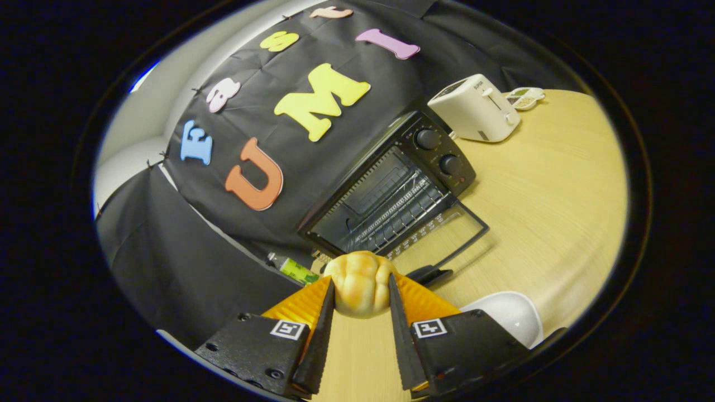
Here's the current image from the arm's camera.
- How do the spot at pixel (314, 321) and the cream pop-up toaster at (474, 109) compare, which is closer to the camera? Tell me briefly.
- That would be the spot at pixel (314, 321).
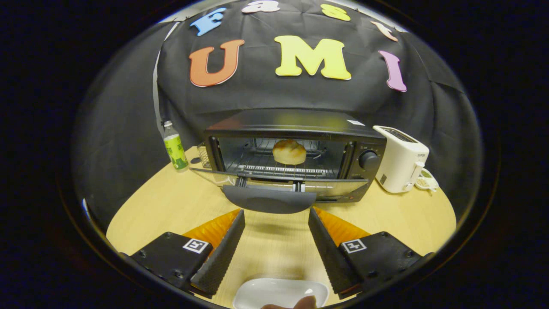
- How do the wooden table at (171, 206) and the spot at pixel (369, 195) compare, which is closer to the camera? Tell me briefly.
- That would be the wooden table at (171, 206).
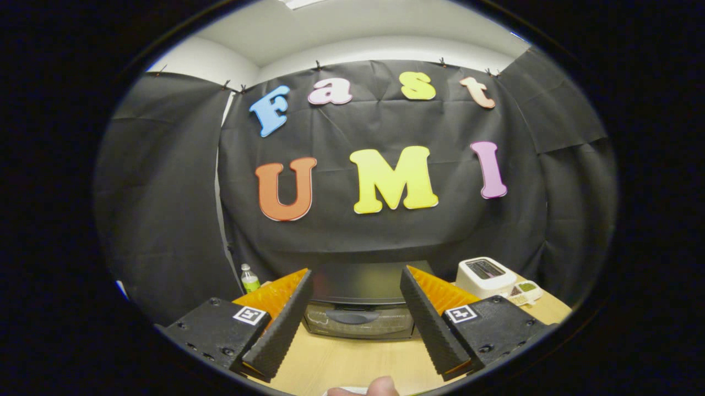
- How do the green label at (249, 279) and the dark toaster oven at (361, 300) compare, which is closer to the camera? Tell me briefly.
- That would be the dark toaster oven.
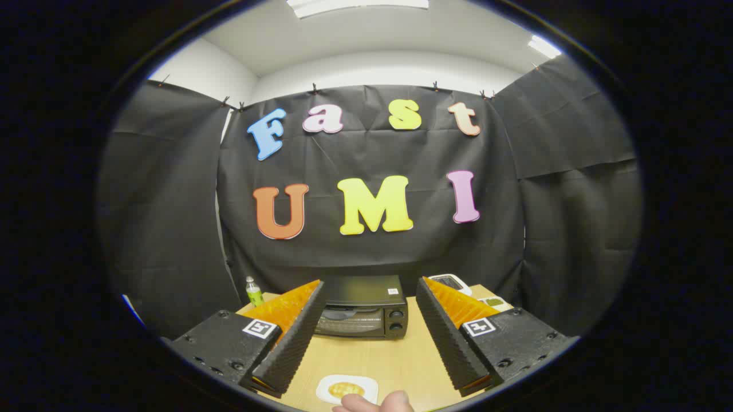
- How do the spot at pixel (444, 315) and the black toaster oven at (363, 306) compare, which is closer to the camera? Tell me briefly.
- That would be the spot at pixel (444, 315).
